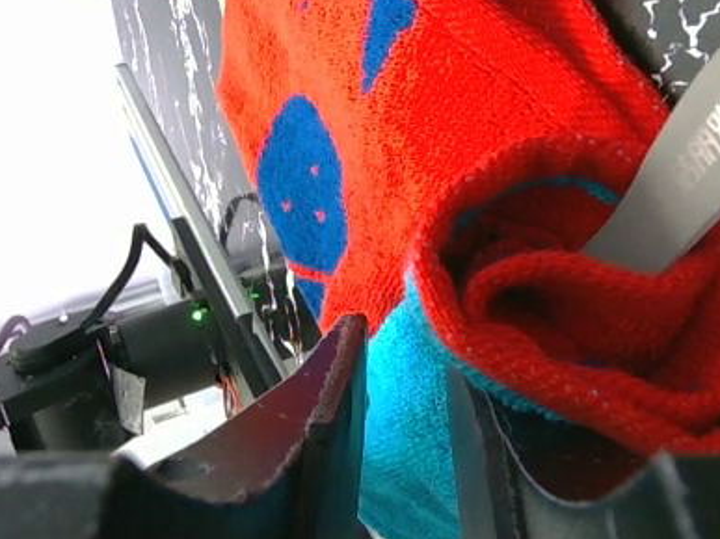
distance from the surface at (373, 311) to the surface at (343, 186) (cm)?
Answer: About 3.2cm apart.
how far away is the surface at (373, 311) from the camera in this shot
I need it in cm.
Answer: Around 18.3cm.
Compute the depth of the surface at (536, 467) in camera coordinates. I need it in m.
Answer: Looks like 0.075m.
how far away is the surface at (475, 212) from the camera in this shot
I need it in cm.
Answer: Maybe 10.3cm.
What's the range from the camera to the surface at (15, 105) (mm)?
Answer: 674mm.
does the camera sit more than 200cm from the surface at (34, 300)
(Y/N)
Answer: N
